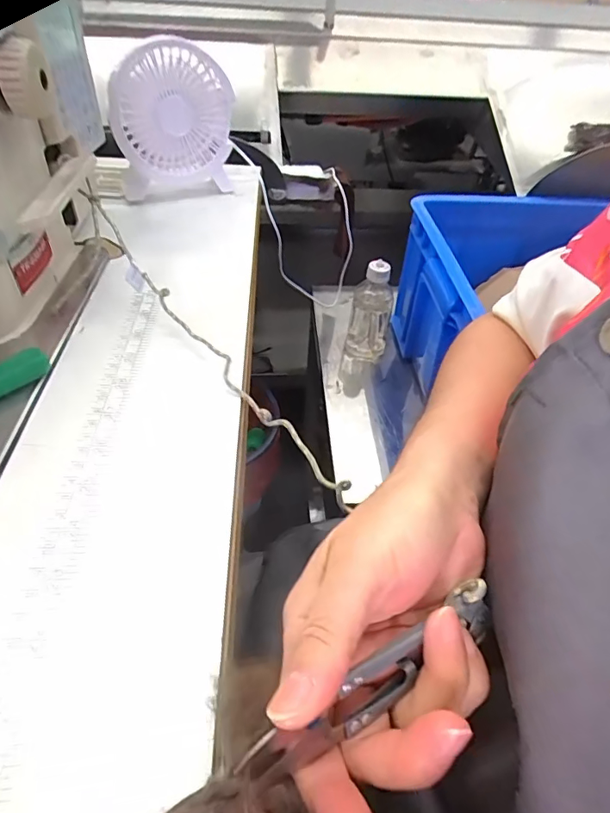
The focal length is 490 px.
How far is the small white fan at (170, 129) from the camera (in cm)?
47.0
